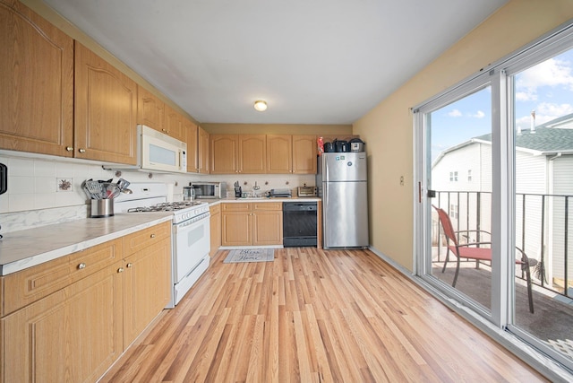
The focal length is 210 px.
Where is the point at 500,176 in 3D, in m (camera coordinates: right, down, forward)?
(1.54, -0.11, 1.52)

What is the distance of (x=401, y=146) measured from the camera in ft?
8.92

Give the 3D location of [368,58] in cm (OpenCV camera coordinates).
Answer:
(80, -129, 206)

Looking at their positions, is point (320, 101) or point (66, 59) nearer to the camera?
point (66, 59)

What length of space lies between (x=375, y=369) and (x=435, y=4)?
239cm

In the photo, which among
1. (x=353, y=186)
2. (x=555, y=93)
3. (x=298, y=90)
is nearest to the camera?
(x=555, y=93)

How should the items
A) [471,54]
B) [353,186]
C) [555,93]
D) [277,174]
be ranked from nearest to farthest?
[555,93] → [471,54] → [353,186] → [277,174]

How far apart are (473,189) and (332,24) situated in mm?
1897

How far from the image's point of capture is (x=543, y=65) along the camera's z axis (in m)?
1.36

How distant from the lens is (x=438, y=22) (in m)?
1.61

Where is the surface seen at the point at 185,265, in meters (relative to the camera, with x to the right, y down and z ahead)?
(-1.04, 0.76, 2.18)

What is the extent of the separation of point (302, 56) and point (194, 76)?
125cm

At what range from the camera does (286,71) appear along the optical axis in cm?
228

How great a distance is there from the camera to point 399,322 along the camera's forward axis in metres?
1.70

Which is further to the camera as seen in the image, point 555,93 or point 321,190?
point 321,190

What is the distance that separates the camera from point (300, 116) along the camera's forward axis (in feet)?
12.4

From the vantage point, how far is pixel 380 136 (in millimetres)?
3262

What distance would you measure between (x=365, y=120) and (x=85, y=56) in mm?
3599

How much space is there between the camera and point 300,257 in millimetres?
3273

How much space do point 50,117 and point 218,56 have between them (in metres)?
1.37

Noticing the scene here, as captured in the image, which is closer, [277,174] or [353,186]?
[353,186]

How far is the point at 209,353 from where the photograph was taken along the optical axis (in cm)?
142

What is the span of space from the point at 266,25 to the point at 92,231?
6.05 feet
